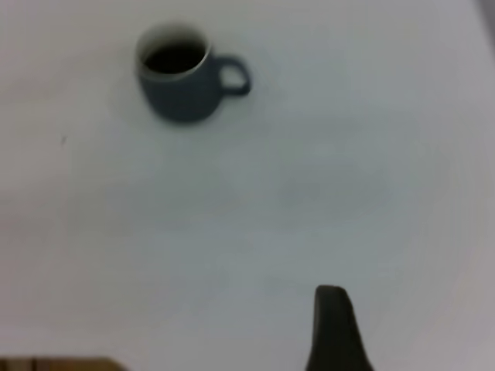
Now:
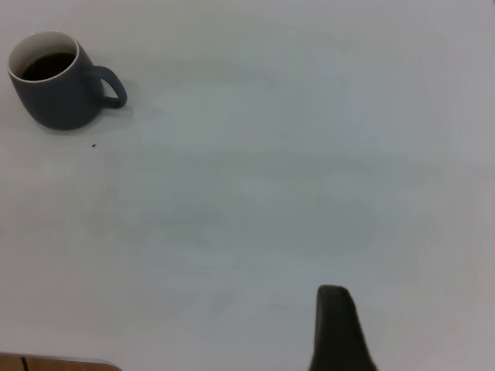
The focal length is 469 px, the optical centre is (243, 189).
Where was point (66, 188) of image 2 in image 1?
[43, 184]
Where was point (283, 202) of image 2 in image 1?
[267, 180]
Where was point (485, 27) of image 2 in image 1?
out of view
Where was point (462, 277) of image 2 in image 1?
[451, 239]
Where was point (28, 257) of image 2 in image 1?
[11, 260]
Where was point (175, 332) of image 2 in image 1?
[168, 322]
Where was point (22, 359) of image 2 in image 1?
[18, 363]
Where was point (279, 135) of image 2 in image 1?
[257, 109]
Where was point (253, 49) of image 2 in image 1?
[223, 18]
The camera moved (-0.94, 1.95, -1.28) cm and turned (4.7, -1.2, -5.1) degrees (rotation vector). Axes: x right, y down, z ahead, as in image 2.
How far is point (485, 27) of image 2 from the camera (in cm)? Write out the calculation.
Same point in image 1: out of view, so can't triangulate
Depth by eye: about 66.9 cm
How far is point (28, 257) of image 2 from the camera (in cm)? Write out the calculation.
Same point in image 1: (11, 260)
Lens distortion: small
With the camera's turn undone = (11, 260) rotated by (-4.7, 1.2, 5.1) degrees = (13, 278)
Shift in y = 278 - 257 = 21 px
Pixels from centre = 278 - 189 = 89 px
Depth = (focal length * move down - pixels from centre * move ahead) / shift = (469 * 1.95 - 89 * (-1.28)) / 21 = (914.55 - (-113.92)) / 21 = 1028.47 / 21 = 49.0 cm
